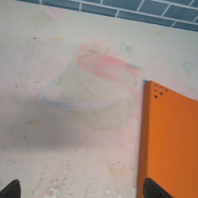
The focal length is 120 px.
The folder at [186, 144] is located 28.1 centimetres from the end effector's fingertips.
